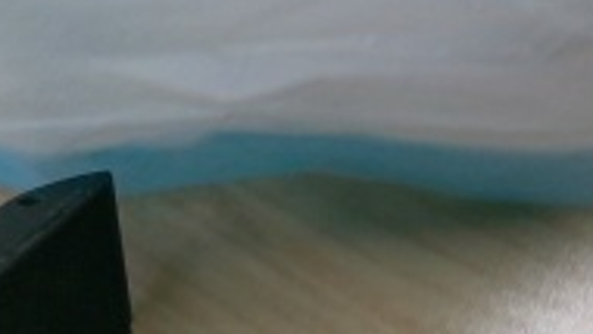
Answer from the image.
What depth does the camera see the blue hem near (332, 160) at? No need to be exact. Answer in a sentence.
The blue hem near (332, 160) lies at roughly 108mm from the camera.
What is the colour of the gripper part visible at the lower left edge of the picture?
The gripper part is black.
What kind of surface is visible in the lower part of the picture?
A brownish, wood-like surface
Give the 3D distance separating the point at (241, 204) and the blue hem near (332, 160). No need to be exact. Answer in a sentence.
The point at (241, 204) and the blue hem near (332, 160) are 17mm apart.
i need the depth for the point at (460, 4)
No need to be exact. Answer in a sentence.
As far as I can tell, the point at (460, 4) is 112mm from the camera.
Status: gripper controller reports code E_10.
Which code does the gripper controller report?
E_10
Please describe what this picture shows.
The picture is a blurry close view of pale, fabric-like material with a blue edge above a brownish surface, with part of a dark gripper at the lower left.
